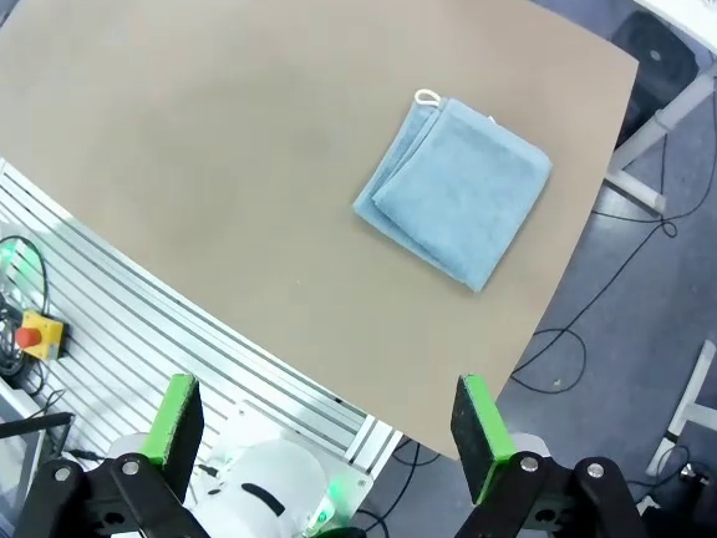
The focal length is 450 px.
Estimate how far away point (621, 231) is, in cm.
127.4
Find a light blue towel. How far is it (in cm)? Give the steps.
Pixel: (454, 188)
Edges: (390, 148), (518, 227)
Size in the image = √((518 − 390)² + (227 − 148)²) = 150 px
Physical size ≈ 17.8 cm
Depth = focal length × physical size ÷ size in the image = 450 × 17.8 ÷ 150 = 53.4 cm
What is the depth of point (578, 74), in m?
0.512
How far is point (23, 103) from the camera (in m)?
0.680
